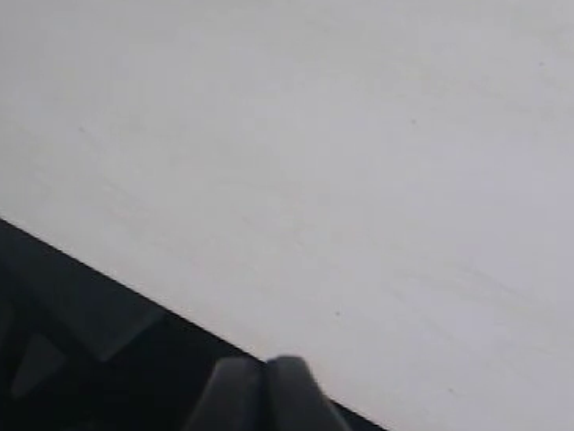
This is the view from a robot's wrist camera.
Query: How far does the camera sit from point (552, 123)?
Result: 34.8 centimeters
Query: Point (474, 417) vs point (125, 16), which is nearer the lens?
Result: point (474, 417)
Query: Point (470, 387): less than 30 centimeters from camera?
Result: no
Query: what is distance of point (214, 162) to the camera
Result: 40.7 centimeters
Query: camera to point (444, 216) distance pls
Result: 36.4 centimeters
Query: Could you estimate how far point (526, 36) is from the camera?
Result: 35.2 centimeters
